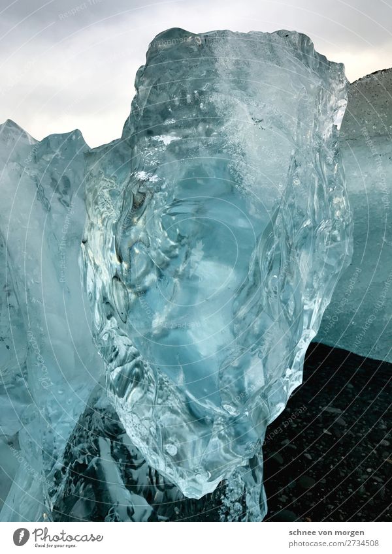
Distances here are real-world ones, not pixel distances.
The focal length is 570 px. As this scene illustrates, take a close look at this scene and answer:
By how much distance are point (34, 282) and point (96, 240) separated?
0.33m

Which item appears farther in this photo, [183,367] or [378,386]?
[378,386]

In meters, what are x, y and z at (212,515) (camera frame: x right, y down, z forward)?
(0.04, 0.55, 1.31)

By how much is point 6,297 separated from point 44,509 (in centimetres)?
52

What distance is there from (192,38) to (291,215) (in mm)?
425

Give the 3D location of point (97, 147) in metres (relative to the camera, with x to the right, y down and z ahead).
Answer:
(-0.23, -0.30, 1.31)

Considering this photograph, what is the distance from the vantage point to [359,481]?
147 centimetres

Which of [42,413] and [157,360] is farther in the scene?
[42,413]

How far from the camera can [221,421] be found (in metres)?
1.04

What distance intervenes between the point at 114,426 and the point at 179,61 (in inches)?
33.3

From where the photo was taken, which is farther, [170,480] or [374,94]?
[374,94]

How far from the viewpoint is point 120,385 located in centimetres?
115

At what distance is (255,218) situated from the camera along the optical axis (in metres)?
1.03

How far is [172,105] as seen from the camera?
43.4 inches

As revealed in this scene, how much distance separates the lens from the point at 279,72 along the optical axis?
1146mm

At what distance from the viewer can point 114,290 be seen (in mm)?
1096

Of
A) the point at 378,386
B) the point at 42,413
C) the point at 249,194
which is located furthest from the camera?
the point at 378,386

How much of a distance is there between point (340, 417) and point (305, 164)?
38.5 inches

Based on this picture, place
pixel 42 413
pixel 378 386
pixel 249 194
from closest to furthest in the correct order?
1. pixel 249 194
2. pixel 42 413
3. pixel 378 386

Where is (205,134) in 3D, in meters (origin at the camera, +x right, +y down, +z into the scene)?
(0.02, -0.27, 1.07)

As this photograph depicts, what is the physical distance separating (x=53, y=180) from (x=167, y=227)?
54 centimetres

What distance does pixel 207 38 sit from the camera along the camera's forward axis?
3.81ft

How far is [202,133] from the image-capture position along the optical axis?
3.50 feet
